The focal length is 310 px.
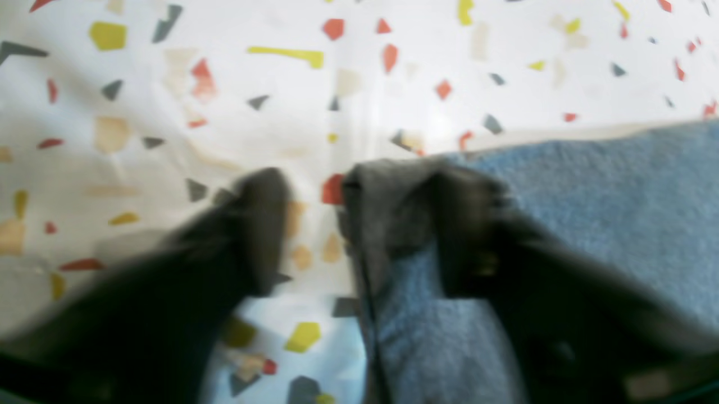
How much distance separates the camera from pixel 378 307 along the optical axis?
0.102m

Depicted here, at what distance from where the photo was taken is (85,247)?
0.097m

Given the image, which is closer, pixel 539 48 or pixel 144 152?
pixel 144 152

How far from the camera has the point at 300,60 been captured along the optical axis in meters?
0.106

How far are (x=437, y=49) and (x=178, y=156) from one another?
0.326 ft

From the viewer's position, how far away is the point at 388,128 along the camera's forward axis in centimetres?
11.1

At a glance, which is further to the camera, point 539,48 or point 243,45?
point 539,48

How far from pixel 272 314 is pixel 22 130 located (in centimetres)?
9.6

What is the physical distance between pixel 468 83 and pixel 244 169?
0.090 meters

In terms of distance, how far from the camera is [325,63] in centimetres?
10.7

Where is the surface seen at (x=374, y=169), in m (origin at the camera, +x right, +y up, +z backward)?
(0.003, 0.012, -0.104)

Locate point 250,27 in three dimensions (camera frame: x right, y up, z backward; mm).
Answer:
(-39, 60, -103)

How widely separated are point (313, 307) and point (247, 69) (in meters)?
0.083

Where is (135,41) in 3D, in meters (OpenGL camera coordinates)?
(-0.074, 0.053, -0.097)

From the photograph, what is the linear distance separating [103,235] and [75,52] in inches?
2.29

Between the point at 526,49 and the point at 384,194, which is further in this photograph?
the point at 526,49

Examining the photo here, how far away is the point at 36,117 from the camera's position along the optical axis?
9.2cm

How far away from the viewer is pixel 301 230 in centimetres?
10.0

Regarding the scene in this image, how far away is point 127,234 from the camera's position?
9.9 centimetres

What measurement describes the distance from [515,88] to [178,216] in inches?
5.26

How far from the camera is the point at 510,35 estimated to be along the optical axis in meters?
0.120
